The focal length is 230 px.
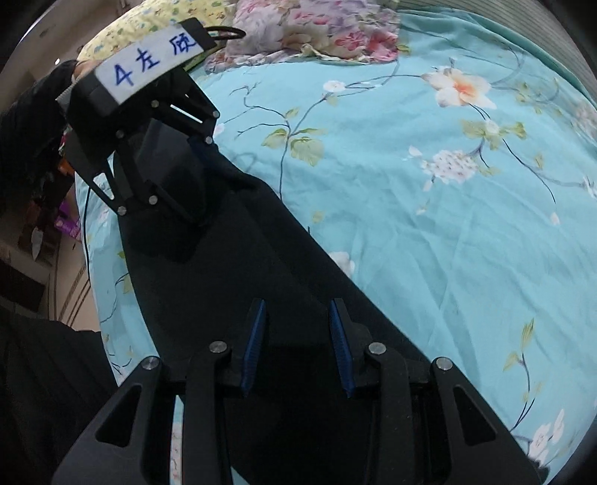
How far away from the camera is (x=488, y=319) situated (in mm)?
96

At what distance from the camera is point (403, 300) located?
12.4 centimetres

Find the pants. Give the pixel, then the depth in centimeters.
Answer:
(231,269), 16.5 centimeters

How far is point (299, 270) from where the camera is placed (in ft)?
0.489

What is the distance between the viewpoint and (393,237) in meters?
0.146

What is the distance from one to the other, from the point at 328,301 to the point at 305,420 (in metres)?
0.076

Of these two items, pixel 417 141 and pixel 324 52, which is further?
pixel 324 52

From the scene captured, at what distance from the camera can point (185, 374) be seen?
0.067 metres

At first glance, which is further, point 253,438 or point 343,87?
point 343,87

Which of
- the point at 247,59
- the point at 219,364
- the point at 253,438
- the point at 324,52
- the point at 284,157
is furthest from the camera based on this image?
the point at 247,59

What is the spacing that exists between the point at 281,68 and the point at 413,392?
0.428 m

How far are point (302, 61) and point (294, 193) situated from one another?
28.0 cm

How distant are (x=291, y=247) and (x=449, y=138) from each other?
0.588 feet

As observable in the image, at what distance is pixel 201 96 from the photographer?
6.32 inches

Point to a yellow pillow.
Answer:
(123, 26)

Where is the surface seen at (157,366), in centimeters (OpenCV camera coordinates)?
(-5.0, 4.3, 6.3)

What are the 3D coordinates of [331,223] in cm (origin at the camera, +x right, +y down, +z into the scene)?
(2.6, -1.7, 16.6)

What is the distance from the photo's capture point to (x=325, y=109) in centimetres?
22.4

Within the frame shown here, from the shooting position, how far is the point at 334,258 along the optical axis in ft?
0.507
